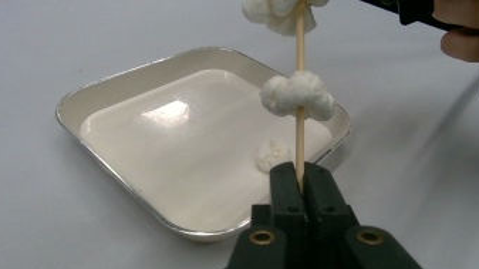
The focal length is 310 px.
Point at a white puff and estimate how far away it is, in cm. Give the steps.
Location: (273, 155)
Endpoints: (256, 162), (287, 145)
Size in pixels = sqrt((287 - 256)^2 + (162 - 145)^2) = 35 px
Real size: about 2.3 cm
Distance from the camera = focal length * real size / size in pixels = 310 * 2.3 / 35 = 20.4 cm
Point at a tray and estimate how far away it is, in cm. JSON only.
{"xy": [171, 123], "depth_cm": 21.5}
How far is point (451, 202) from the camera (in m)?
0.197
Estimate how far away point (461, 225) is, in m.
0.185
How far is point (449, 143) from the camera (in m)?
0.243
